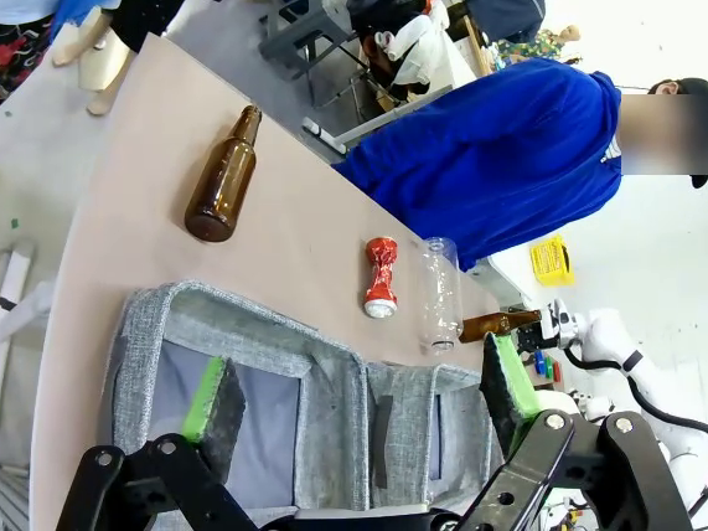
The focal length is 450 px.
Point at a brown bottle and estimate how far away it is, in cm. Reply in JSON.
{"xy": [215, 205], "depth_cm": 44.3}
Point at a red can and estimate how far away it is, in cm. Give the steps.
Position in the image: (381, 251)
Opposite edges: (379, 317), (381, 237)
Apparent size = sqrt((381 - 379)^2 + (317 - 237)^2) = 80 px
Physical size ≈ 12.9 cm
Depth = focal length * physical size / apparent size = 450 * 12.9 / 80 = 72.6 cm
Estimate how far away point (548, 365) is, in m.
2.639
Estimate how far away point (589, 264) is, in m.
3.591
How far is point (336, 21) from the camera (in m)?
2.293
